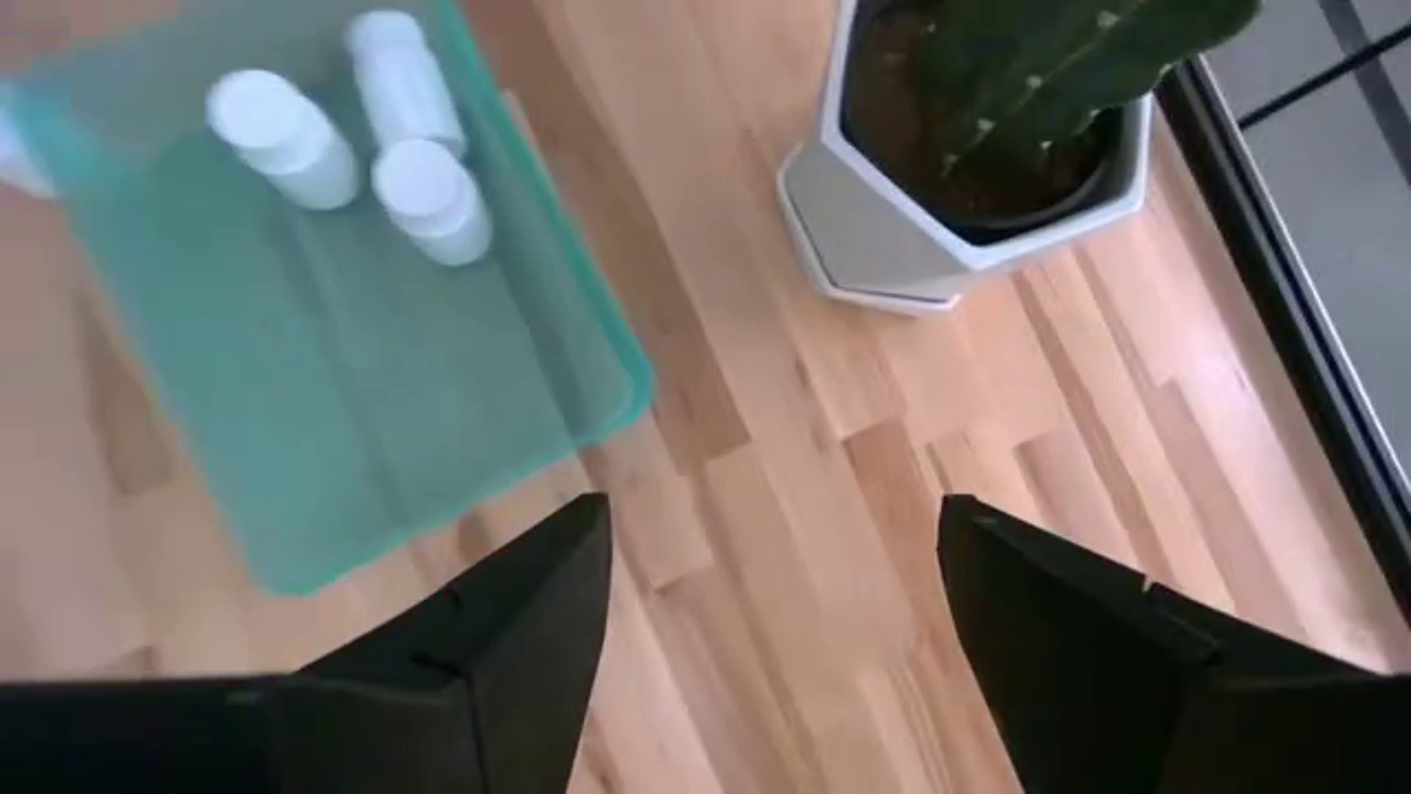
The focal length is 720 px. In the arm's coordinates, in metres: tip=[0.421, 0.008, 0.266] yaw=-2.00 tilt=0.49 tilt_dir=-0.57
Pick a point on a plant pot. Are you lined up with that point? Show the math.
Plant pot: pixel (889, 261)
Spot straight below the gripper: (700, 498)
Gap right in the picture ≈ 0.076 m
Gap up in the picture ≈ 0.103 m
Picture right, in the arm's axes = (cos(yaw), sin(yaw)) = (cos(-2.00), sin(-2.00)) = (-0.416, -0.909)
Picture up, in the arm's axes = (-sin(yaw), cos(yaw)) = (0.909, -0.416)
Move = gap right · picture right + gap up · picture up = 0.076 · (-0.416, -0.909) + 0.103 · (0.909, -0.416) = (0.062, -0.112) m
New position = tip + move = (0.421, 0.008) + (0.062, -0.112) = (0.483, -0.104) m
Distance to move = √(0.062² + (-0.112)²) = 0.128 m
Lined up (within 0.02 m)? 0.128 ≥ 0.02, so no
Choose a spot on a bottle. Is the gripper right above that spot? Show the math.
Bottle: pixel (267, 120)
Spot straight below the gripper: (700, 498)
Gap right in the picture ≈ -0.191 m
Gap up in the picture ≈ 0.159 m
Picture right, in the arm's axes = (cos(yaw), sin(yaw)) = (cos(-2.00), sin(-2.00)) = (-0.416, -0.909)
Picture up, in the arm's axes = (-sin(yaw), cos(yaw)) = (0.909, -0.416)
Move = gap right · picture right + gap up · picture up = -0.191 · (-0.416, -0.909) + 0.159 · (0.909, -0.416) = (0.224, 0.107) m
New position = tip + move = (0.421, 0.008) + (0.224, 0.107) = (0.645, 0.115) m
Distance to move = √(0.224² + 0.107²) = 0.248 m
Lined up (within 0.02 m)? 0.248 ≥ 0.02, so no
